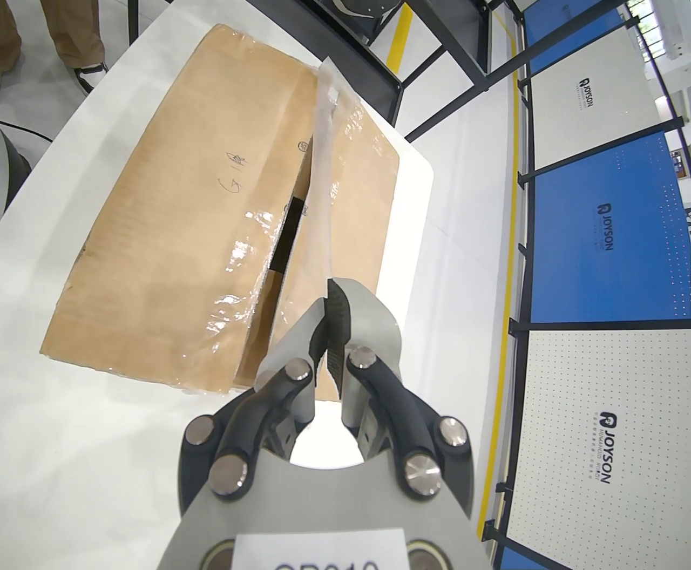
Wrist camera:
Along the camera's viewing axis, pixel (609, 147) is 69.2in out.
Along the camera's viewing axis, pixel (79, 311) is 6.2in out.
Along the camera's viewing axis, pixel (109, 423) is 11.2in out.
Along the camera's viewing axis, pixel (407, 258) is 22.5in out.
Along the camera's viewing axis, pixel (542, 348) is 73.0in out.
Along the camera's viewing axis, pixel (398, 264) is 21.7in out.
